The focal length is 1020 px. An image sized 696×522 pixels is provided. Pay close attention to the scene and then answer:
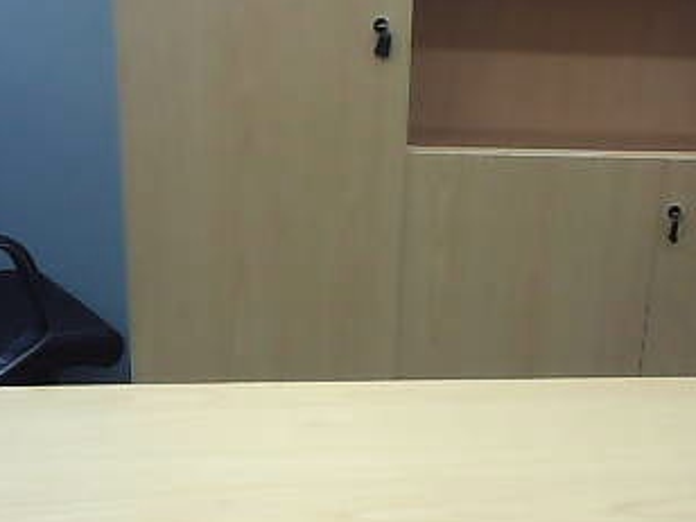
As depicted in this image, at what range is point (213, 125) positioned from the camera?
6.092 feet

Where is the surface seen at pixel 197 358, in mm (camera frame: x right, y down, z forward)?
(-285, 185, 1958)

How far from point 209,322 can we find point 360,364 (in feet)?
0.993

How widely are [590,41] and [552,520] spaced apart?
6.411ft

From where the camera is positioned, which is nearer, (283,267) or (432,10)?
(283,267)

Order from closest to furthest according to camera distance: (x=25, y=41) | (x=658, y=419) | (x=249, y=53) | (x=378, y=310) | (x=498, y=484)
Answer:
(x=498, y=484)
(x=658, y=419)
(x=249, y=53)
(x=378, y=310)
(x=25, y=41)

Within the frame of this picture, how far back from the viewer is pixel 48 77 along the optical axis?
2274 mm

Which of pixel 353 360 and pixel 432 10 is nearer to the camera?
pixel 353 360

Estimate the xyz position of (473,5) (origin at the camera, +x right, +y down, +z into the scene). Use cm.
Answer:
(27.5, -55.3, 228.8)

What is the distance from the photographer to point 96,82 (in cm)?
229.0

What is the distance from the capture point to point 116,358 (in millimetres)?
1942

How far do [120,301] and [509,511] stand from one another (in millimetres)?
1951

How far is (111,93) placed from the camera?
2.300 meters

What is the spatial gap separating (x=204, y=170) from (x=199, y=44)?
215mm

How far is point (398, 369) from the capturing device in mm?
2009

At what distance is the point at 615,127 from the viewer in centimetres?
239.5

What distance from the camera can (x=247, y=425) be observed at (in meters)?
0.669

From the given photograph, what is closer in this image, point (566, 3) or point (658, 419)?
point (658, 419)

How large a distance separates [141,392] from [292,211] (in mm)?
1201

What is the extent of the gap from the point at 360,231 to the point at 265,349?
0.952ft

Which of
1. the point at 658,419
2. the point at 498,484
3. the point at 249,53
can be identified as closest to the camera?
the point at 498,484

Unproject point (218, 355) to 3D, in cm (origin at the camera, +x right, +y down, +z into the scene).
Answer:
(-24.7, 18.1, 196.1)

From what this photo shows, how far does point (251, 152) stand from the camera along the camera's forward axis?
187.5 centimetres
